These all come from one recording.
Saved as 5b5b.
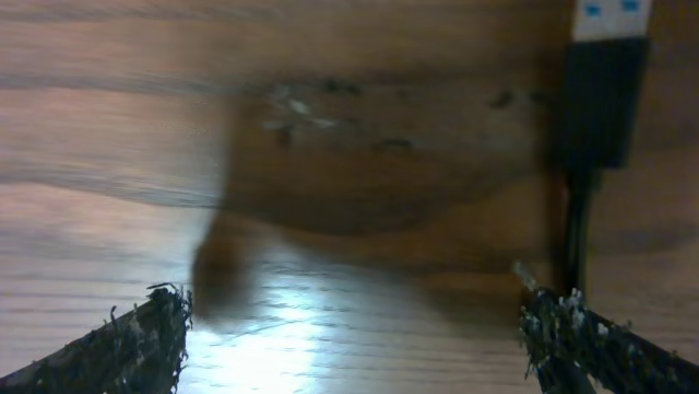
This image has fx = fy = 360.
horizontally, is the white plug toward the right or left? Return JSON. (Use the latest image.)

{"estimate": "right"}

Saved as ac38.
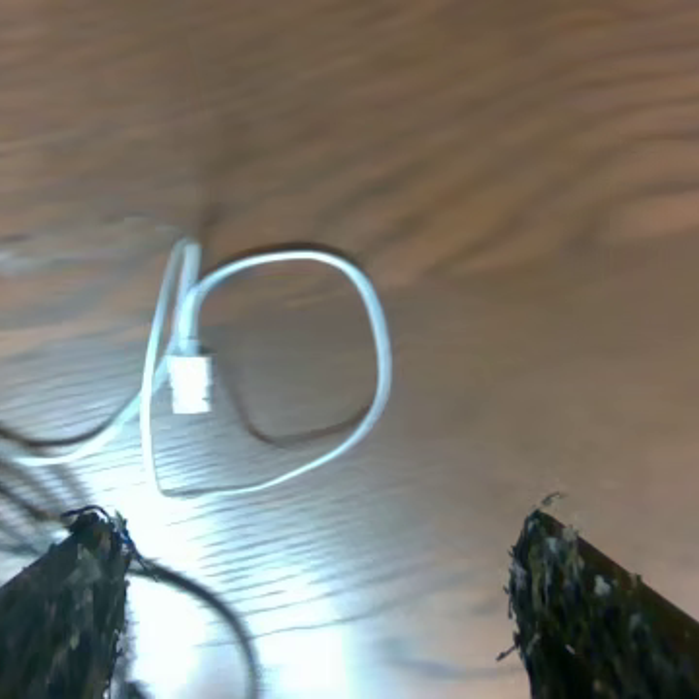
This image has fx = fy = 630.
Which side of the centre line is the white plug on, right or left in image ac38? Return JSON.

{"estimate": "left"}

